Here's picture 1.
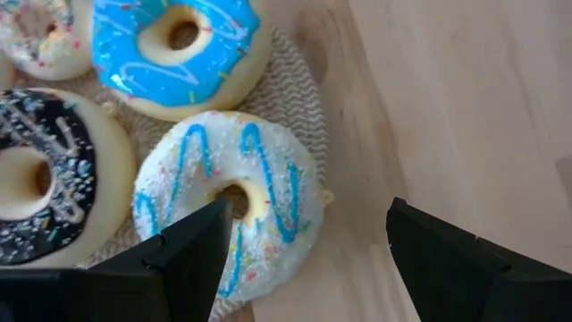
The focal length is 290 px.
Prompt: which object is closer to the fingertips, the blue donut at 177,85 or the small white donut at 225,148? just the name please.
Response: the small white donut

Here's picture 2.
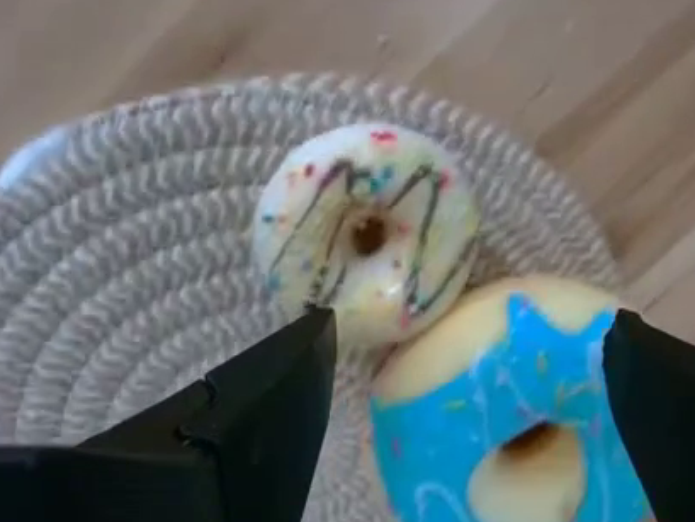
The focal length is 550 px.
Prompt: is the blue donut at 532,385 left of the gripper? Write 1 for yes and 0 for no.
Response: 0

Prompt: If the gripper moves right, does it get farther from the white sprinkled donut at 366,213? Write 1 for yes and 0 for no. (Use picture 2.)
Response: 1

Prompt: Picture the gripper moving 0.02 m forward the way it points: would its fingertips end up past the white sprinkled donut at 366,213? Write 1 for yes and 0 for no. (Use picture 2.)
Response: 1

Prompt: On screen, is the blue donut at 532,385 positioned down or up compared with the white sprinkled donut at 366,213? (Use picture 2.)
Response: down

